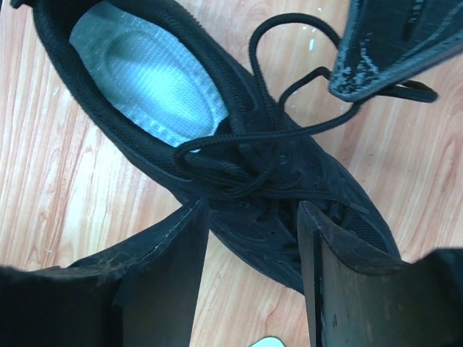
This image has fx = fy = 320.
Is the shoe near (188, 114) leftward or rightward of the gripper? -> left
Along the gripper's pointing direction, would the shoe near (188, 114) lie beyond a 3 cm advance? -> yes
Determine the left-right offset of the insole near (152, 78) from the fingertips. -> 6.1 cm left
How far off is the insole near (152, 78) from whoever took this picture? -> about 18.5 cm
